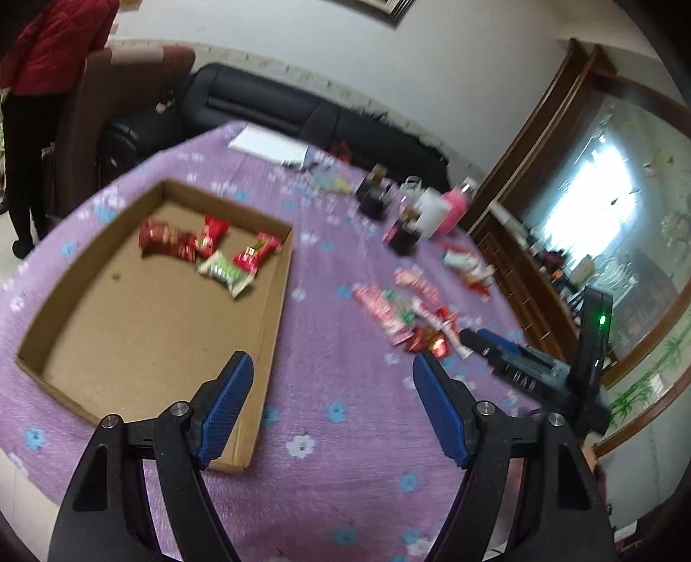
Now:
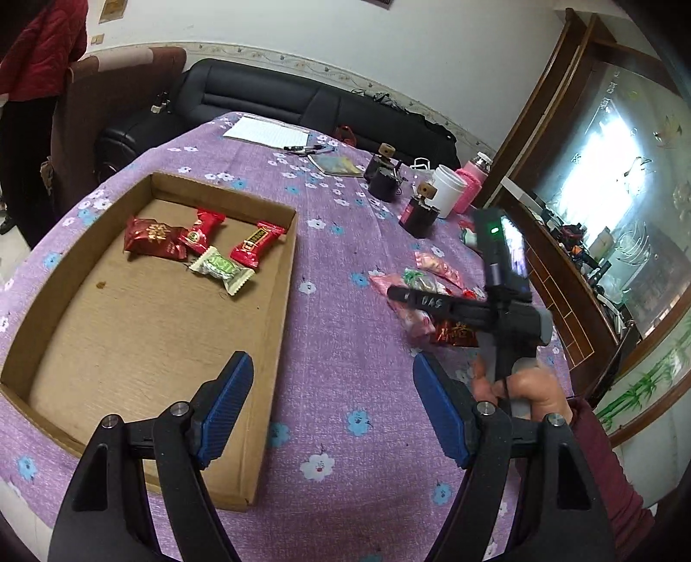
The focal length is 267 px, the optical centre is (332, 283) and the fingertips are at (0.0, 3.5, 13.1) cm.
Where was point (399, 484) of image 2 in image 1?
[370, 468]
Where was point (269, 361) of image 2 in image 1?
[264, 355]
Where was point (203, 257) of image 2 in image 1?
[210, 261]
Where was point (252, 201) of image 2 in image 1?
[254, 213]
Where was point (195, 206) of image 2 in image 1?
[202, 212]
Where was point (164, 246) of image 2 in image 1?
[176, 248]
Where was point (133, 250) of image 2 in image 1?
[147, 249]
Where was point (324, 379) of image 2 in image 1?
[309, 373]
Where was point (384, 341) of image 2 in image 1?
[362, 345]
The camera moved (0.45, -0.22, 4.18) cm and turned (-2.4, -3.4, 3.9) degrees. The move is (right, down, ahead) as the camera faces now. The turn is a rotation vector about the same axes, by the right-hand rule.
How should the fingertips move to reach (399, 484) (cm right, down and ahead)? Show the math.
Match in image 1: (370, 468)
Lens distortion: too large to triangulate
Depth ≈ 16.7 cm
Right of the camera ≈ 5.5 cm
Down from the camera ≈ 16.4 cm
Offset = (right, down, depth) − fingertips = (5.5, 16.4, 16.7) − (0.0, 3.5, 13.1) = (5.5, 12.9, 3.6) cm
Is that point where the fingertips would close? no
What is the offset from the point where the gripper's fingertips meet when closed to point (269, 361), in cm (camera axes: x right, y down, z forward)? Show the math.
Match in image 1: (264, 355)
Lens distortion: small
Without the rotation = (264, 355) rotated by (2.4, 3.4, -3.9) degrees = (286, 346)
Shift in x = 286 − 269 = 17 px
Pixels from centre = 286 − 332 = -46 px
Depth = (focal length × move right − pixels from centre × move ahead) / shift = (267 × 0.45 − (-46) × 4.18) / 17 = (120.15 − (-192.28)) / 17 = 312.43 / 17 = 18.4 cm
Right of the camera ≈ -4.6 cm
Down from the camera ≈ 5.6 cm
Offset = (right, down, depth) − fingertips = (-4.6, 5.6, 18.4) − (0.0, 3.5, 13.1) = (-4.6, 2.1, 5.3) cm
Is that point where the fingertips would close? no
